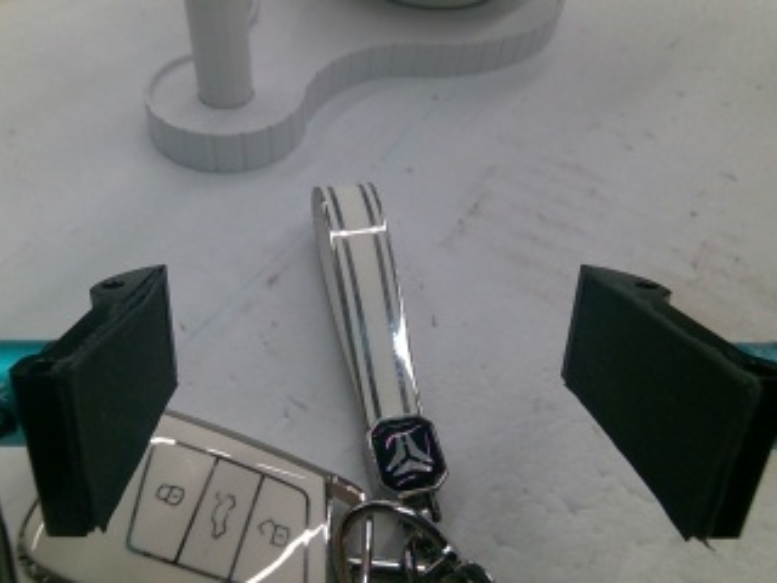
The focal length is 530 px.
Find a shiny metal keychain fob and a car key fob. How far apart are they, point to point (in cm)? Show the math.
Shiny metal keychain fob: at (411, 470), depth ~ 11.8 cm
Car key fob: at (227, 513), depth ~ 10.1 cm
Offset in the image plane ~ 3.8 cm
Depth offset = 11.8 - 10.1 = 1.7 cm
Straight-line distance = sqrt(offset in the image plane**2 + depth offset**2) = sqrt(3.8**2 + 1.7**2) = 4.2 cm
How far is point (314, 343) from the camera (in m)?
0.145
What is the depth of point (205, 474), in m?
0.105
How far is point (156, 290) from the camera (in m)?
0.091
